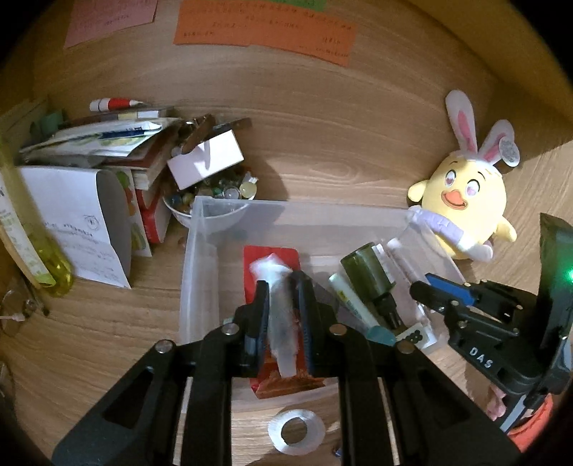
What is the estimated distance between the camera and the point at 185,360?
0.07 m

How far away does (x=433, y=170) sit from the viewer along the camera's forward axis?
0.34 m

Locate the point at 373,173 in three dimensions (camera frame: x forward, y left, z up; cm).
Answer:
(33.2, -14.2, 9.7)

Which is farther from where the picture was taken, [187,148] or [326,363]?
[187,148]

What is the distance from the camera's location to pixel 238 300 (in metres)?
0.20

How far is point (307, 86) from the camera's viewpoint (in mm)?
226

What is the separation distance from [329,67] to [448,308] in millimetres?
281

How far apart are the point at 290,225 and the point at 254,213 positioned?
40 millimetres

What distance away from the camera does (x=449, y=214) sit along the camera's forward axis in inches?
10.35

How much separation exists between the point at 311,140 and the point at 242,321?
0.26m

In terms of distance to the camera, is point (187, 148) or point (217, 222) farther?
point (217, 222)

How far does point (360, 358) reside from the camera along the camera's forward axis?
60mm

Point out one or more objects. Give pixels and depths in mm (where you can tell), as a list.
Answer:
- pale green tube [353, 301]: 203 mm
- red packet [272, 255]
- clear plastic bin [201, 229]
- white box [206, 158]: 196 mm
- yellow-green bottle [32, 244]
- tape roll [295, 432]

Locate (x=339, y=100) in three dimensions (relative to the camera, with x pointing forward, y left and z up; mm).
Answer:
(243, -69, 170)

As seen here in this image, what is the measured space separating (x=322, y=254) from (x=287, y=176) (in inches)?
4.89

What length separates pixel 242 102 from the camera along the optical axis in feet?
0.75

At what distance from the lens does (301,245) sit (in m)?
0.25

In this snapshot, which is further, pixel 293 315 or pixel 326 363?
pixel 293 315
